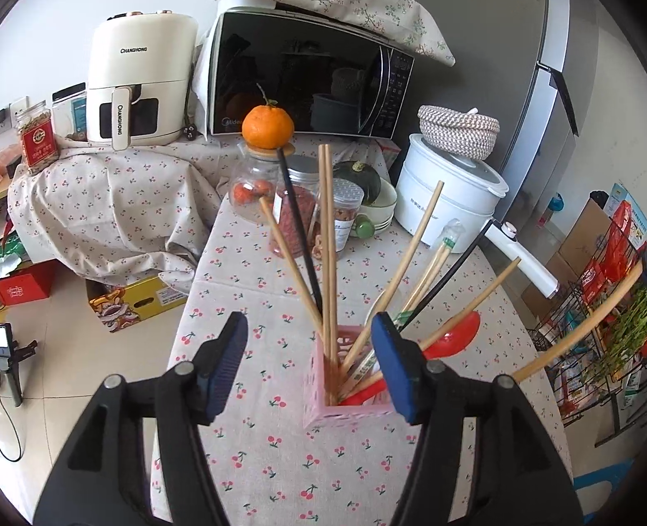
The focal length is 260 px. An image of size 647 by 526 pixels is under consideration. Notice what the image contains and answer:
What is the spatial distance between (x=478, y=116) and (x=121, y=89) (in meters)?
0.616

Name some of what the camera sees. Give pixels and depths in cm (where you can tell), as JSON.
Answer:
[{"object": "pink holder", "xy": [347, 401]}, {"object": "cherry-print tablecloth", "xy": [277, 457], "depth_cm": 19.6}, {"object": "red spoon", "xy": [453, 334], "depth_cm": 17.0}]

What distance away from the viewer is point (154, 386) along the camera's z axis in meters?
0.064

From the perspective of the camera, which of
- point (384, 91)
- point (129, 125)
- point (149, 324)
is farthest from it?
point (149, 324)

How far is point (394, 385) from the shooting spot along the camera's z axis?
84mm

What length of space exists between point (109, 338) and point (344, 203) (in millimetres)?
668

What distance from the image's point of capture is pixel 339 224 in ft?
1.165

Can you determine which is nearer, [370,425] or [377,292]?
[370,425]

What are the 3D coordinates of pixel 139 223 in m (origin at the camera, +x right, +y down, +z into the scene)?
(-0.389, -0.080, 0.439)

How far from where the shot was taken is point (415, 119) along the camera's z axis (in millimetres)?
700

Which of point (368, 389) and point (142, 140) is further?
point (142, 140)

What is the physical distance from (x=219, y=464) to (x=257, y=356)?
0.135m

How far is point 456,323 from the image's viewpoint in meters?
0.171

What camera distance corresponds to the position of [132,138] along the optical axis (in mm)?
351

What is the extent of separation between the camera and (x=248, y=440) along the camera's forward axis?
0.202 metres

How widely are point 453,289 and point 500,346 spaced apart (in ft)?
0.465

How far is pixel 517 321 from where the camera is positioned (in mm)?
401

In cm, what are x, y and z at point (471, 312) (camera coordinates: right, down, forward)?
(11.1, 3.8, 16.7)
